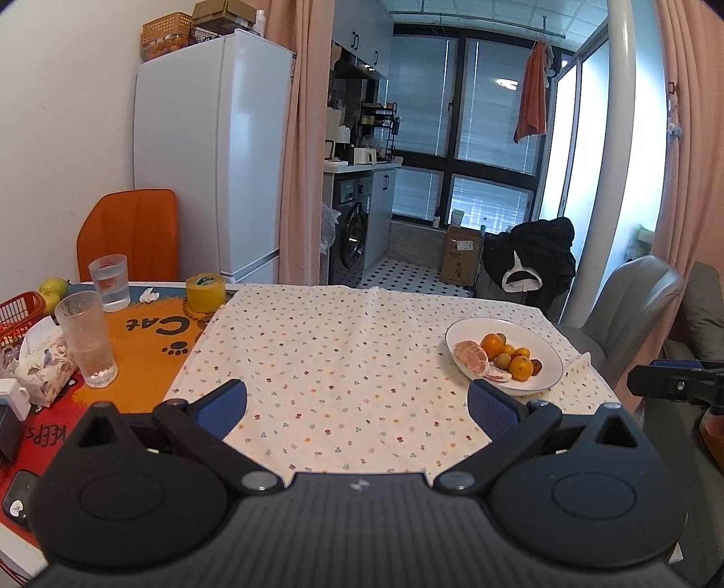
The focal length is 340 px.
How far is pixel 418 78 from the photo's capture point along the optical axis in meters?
2.528

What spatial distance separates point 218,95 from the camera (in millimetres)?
852

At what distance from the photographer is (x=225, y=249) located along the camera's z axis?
1.068m

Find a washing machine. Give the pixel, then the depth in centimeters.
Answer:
(355, 225), 211.7 centimeters

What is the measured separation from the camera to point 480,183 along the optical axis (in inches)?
106.80

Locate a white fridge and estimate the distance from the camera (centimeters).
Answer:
[212, 158], 94.9 centimeters

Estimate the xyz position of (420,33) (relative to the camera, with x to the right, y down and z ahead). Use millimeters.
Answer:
(555, -2446, 2306)

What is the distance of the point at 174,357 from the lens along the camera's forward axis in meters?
0.466

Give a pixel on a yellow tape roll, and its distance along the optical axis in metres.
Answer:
[206, 291], 0.583 metres

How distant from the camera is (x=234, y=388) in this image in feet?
0.393

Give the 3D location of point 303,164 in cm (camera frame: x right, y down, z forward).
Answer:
(-22.6, -56.1, 127.9)

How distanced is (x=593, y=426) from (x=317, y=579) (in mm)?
77

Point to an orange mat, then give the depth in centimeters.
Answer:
[135,343], 47.6 centimeters

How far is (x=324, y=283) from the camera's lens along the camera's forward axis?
190.9 centimetres

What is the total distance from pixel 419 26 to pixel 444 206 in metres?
1.776

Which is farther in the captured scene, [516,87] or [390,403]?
[516,87]

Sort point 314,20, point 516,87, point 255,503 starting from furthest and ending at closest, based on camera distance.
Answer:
point 516,87 > point 314,20 > point 255,503

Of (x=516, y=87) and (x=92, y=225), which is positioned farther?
(x=516, y=87)

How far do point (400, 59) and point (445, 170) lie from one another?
1.169m

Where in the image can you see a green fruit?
[53,286]

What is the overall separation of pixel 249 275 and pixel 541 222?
4.142 feet

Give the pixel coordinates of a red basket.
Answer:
[20,308]

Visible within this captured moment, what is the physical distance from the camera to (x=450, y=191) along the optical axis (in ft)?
9.262
